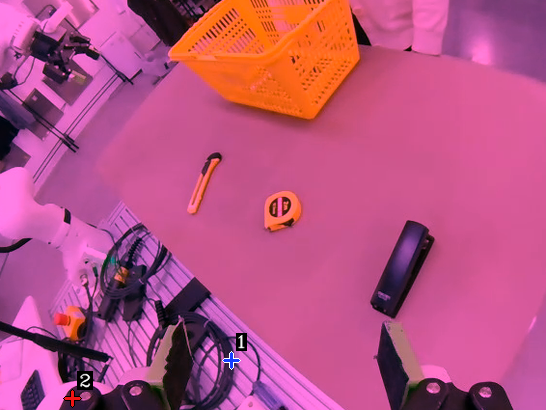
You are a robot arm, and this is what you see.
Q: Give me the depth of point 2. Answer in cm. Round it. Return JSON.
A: {"value_cm": 8}
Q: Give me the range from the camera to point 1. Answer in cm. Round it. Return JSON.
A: {"value_cm": 63}
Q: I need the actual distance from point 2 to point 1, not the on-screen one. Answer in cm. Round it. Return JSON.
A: {"value_cm": 60}
